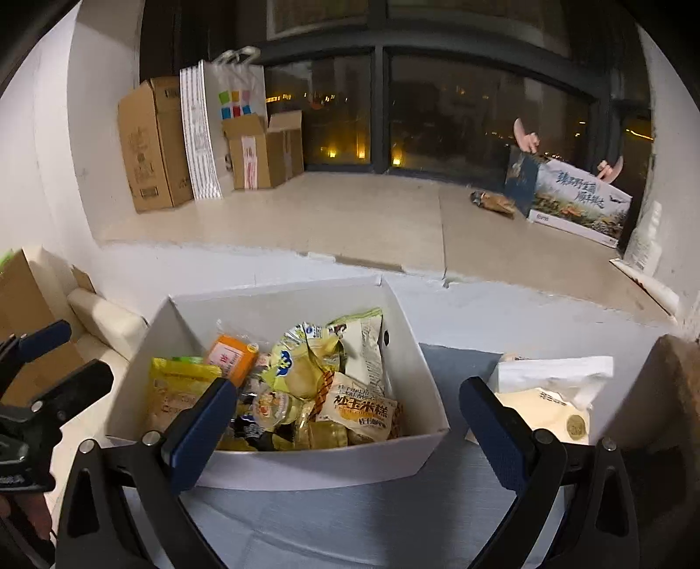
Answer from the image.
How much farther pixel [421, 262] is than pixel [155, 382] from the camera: 10.2 cm.
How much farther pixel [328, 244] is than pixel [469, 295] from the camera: 6.0 cm.
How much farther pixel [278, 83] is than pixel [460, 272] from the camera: 34.0 cm.
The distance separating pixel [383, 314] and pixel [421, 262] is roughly 8.2 cm.
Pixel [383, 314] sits 33.9 cm from the camera.
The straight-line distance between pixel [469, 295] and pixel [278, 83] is 87.3 cm.
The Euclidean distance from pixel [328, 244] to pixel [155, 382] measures 28.4 cm.
